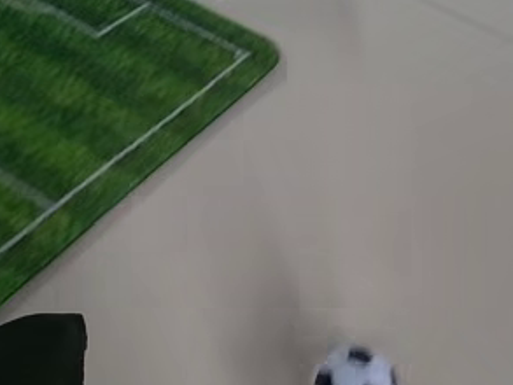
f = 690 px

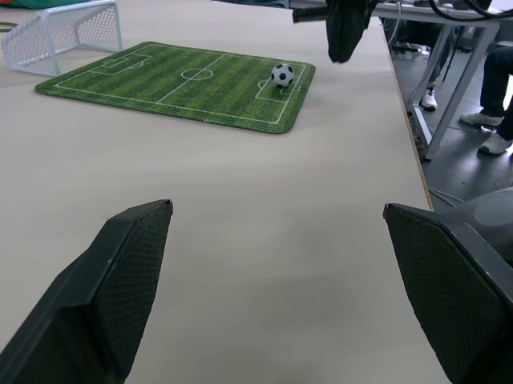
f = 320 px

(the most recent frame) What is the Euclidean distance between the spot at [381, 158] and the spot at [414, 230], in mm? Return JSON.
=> {"answer_mm": 143}
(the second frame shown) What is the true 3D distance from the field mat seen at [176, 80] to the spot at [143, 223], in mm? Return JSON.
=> {"answer_mm": 248}
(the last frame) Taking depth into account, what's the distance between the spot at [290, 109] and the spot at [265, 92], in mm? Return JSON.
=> {"answer_mm": 41}
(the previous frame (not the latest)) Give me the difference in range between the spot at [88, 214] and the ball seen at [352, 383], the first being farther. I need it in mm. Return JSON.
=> {"answer_mm": 43}
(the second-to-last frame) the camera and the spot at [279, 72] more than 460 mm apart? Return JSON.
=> {"answer": false}
